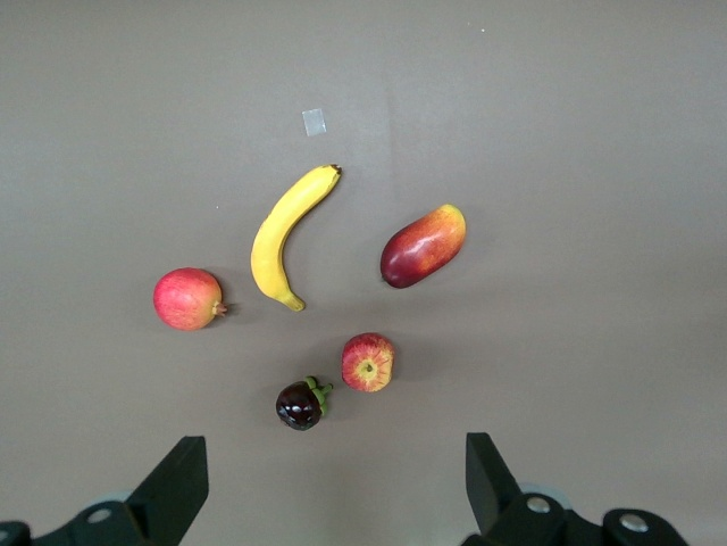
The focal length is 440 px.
End effector frame, image vertical: up or down toward the oblong red-yellow fruit at pixel [425, 245]?
up

Is the banana at pixel [319, 181] leftwards compared to the claw? (Y/N)
Y

Q: lateral offset of the oblong red-yellow fruit at pixel [425, 245] from the end effector's fingertips. Answer in millimetres.
77 mm to the right

Question for the scene: gripper goes 500 mm ahead in its facing direction — is the apple at pixel [367, 358] still beyond it? (Y/N)
N

up or down, end-effector frame, gripper line to the banana at pixel [319, 181], how far
Answer in millimetres.
144 mm up

